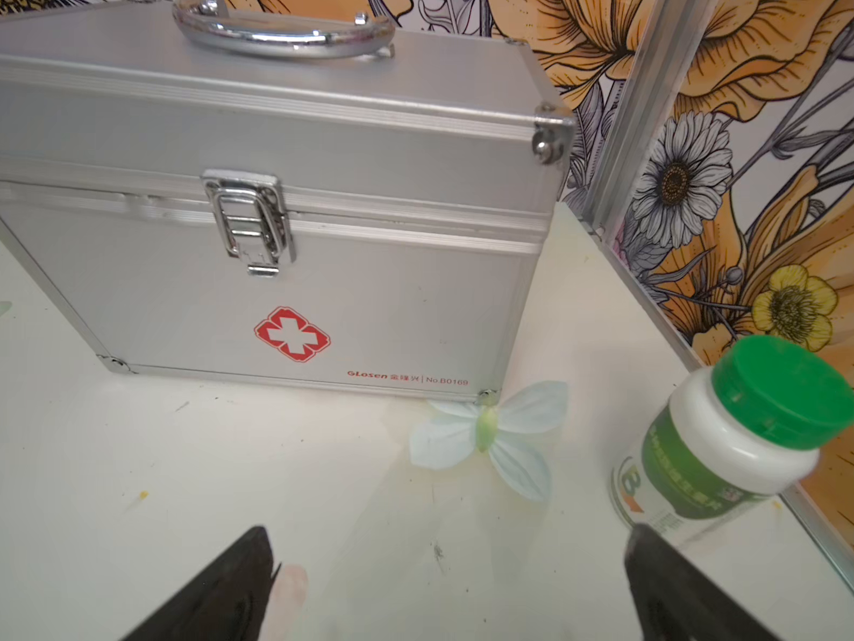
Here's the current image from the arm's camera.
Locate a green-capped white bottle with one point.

x=733, y=442

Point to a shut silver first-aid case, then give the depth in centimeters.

x=254, y=219, 15.4 centimeters

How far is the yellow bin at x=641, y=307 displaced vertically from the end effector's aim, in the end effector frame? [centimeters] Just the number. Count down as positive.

Yellow bin not visible.

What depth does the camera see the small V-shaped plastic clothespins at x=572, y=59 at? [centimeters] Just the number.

Not in the image.

